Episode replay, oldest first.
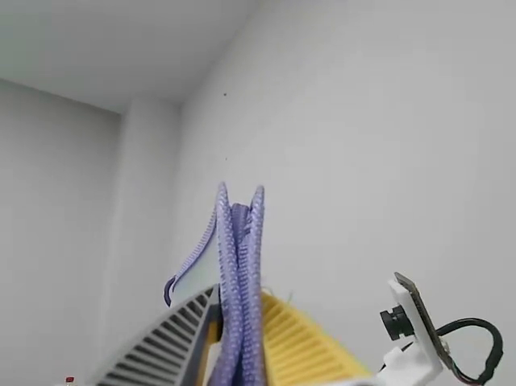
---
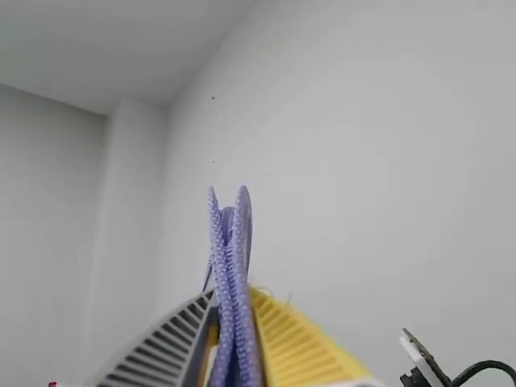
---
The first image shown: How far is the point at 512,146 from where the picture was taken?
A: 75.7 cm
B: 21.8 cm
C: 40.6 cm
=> C
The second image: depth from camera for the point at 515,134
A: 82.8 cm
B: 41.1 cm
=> B
